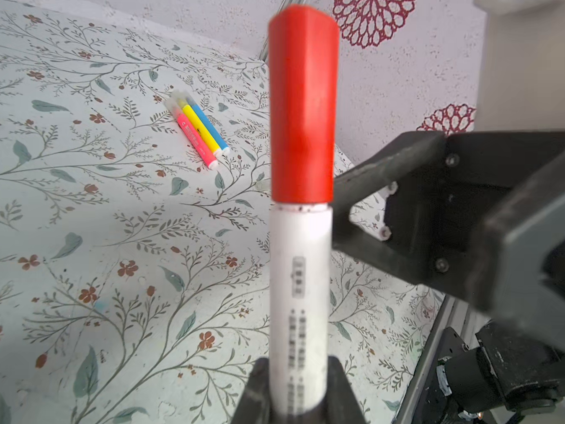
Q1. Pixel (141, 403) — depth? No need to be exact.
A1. roughly 9 in

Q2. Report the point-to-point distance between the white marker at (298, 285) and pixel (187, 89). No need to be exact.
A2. roughly 21 in

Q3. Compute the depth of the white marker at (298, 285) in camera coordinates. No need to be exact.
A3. roughly 3 in

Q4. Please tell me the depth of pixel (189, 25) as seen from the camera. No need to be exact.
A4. roughly 25 in

